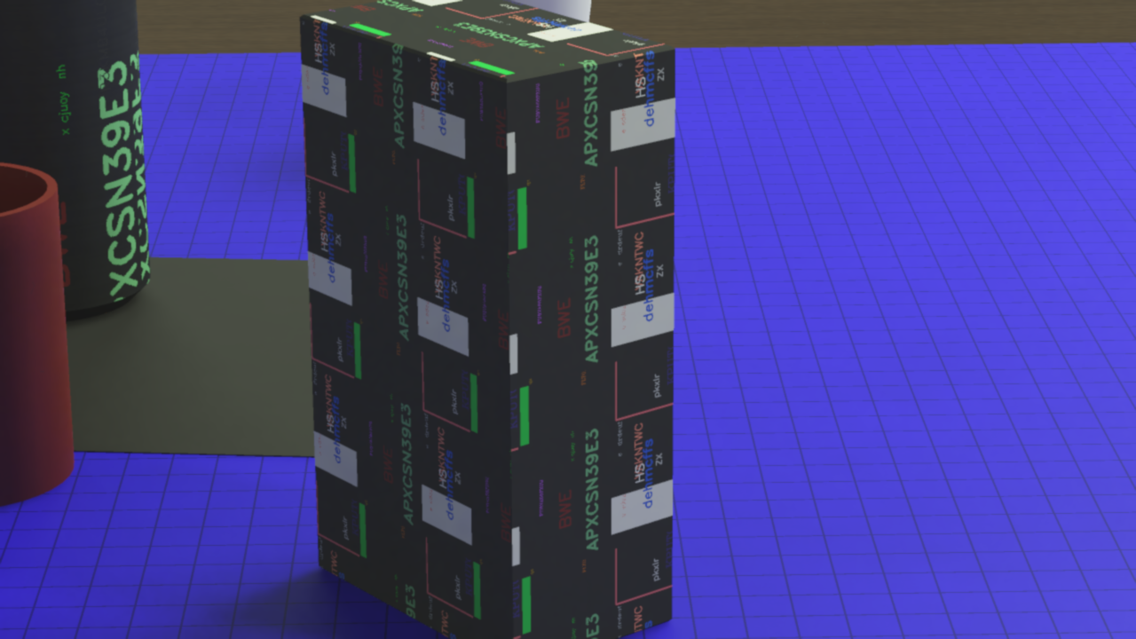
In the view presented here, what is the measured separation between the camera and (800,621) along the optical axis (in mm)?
871

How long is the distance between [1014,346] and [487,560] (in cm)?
31.9

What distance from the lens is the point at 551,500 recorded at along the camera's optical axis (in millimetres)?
830

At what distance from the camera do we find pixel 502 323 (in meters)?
0.808

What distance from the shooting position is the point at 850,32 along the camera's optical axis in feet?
16.267

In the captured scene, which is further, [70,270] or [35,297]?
[70,270]

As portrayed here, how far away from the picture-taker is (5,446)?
37.38 inches

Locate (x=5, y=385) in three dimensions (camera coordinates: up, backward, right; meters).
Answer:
(-0.020, -0.944, -0.173)

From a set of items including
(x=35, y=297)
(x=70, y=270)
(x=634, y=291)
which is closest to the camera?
(x=634, y=291)

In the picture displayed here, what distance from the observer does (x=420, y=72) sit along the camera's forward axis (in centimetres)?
81.4

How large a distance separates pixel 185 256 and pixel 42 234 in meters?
0.255

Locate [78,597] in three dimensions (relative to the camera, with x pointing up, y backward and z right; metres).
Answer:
(-0.081, -0.889, -0.142)

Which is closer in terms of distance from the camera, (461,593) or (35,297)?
(461,593)

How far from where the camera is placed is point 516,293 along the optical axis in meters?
0.804

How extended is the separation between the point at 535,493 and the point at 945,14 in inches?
170.44

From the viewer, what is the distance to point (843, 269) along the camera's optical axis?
1.178 metres

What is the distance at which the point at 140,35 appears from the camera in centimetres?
496.7

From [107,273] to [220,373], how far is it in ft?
0.255

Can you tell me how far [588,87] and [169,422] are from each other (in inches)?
10.94

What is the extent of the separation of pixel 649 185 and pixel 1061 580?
7.17 inches

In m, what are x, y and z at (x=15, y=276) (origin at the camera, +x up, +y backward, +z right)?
(0.013, -0.937, -0.169)

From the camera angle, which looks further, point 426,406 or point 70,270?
point 70,270

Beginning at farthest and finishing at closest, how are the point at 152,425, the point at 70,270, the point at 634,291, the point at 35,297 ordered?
the point at 70,270 → the point at 152,425 → the point at 35,297 → the point at 634,291
